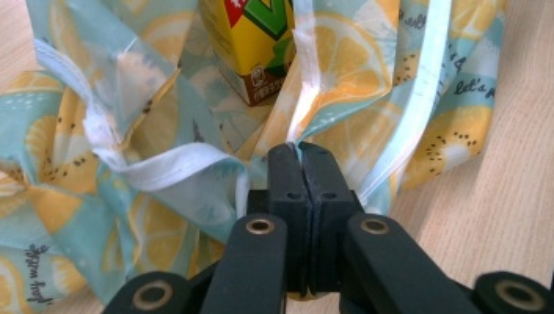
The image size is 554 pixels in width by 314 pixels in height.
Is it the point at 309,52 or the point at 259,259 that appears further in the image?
the point at 309,52

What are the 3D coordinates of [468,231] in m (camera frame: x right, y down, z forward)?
(0.080, 0.031, 0.145)

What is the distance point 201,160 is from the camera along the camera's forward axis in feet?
0.29

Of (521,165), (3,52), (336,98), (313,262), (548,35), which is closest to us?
(313,262)

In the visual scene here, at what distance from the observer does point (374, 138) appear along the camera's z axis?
111 millimetres

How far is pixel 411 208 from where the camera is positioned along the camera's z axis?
0.15m

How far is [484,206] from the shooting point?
0.493ft

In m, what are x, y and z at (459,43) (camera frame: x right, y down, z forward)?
(0.071, -0.044, 0.135)

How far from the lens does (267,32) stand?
0.516 feet

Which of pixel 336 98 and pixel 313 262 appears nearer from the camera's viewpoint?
pixel 313 262

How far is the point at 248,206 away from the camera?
91mm

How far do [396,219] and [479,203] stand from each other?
0.04m

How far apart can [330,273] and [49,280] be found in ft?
0.40

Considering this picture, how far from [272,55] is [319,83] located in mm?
56

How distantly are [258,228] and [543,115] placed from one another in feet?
0.56

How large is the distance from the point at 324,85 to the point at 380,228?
0.06 m

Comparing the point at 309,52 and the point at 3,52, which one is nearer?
the point at 309,52

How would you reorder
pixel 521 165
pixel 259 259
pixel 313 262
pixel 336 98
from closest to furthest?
pixel 259 259 < pixel 313 262 < pixel 336 98 < pixel 521 165

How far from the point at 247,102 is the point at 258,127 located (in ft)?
0.05

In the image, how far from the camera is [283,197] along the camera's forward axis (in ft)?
0.27

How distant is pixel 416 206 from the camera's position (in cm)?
15.3

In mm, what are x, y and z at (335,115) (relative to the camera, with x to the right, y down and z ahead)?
(19, -14, 113)

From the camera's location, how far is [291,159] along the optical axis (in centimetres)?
10.3
